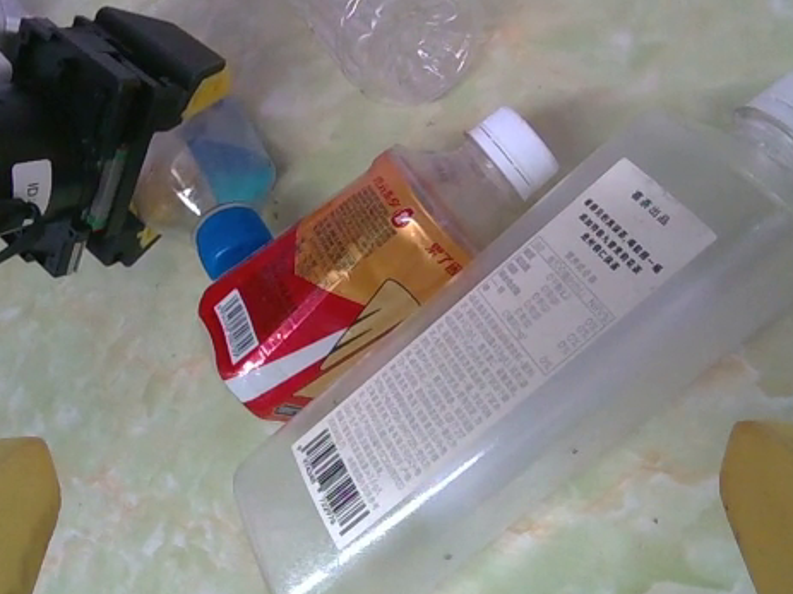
How close are the fingertips to the bottle at (665, 249), distance-wise?
0.101 metres
